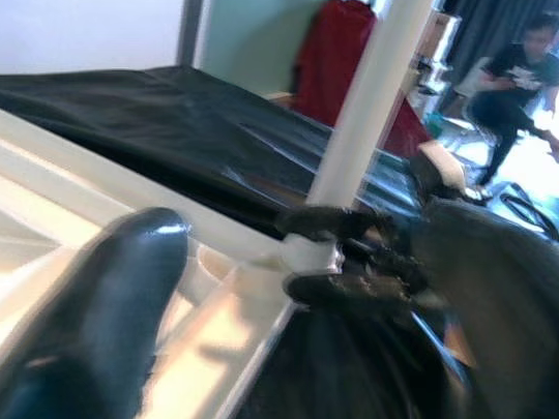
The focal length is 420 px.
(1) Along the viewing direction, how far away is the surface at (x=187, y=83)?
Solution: roughly 87.1 centimetres
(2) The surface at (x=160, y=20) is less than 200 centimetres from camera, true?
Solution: yes
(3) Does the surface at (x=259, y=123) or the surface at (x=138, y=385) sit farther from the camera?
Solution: the surface at (x=259, y=123)
